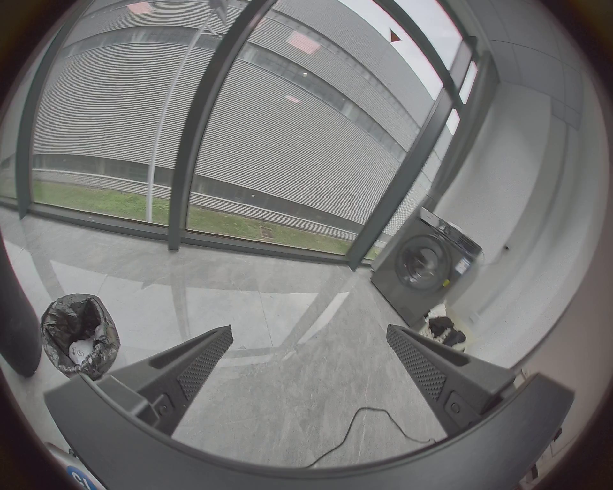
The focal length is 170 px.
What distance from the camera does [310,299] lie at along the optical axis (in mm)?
1005

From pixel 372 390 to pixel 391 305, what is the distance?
0.874 meters

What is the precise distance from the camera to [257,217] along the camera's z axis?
1.060m

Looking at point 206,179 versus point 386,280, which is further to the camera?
point 386,280

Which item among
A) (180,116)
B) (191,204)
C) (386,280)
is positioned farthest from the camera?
(386,280)

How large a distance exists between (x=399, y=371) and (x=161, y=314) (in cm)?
128.0

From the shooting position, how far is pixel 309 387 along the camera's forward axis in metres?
0.552

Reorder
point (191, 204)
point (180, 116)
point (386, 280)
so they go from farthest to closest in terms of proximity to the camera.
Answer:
point (386, 280) → point (191, 204) → point (180, 116)

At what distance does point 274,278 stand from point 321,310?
1.146 feet

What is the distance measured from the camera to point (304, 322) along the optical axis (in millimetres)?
842

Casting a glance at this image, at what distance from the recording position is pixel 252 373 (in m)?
0.519

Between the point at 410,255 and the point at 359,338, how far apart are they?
824mm

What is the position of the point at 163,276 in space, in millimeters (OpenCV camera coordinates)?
(-694, 147, 642)

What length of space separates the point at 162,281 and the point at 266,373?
62.4cm

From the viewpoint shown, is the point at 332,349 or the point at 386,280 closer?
the point at 332,349

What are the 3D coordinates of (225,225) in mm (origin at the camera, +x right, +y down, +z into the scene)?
(-526, -132, 1007)

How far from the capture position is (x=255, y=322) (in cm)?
71.3

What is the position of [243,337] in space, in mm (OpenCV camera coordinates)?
(-269, 389, 626)

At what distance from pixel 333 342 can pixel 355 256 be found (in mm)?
921

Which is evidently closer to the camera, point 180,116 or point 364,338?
point 180,116

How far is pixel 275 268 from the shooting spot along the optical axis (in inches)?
43.40

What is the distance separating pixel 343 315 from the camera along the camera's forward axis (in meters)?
1.008

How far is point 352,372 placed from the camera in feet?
2.233
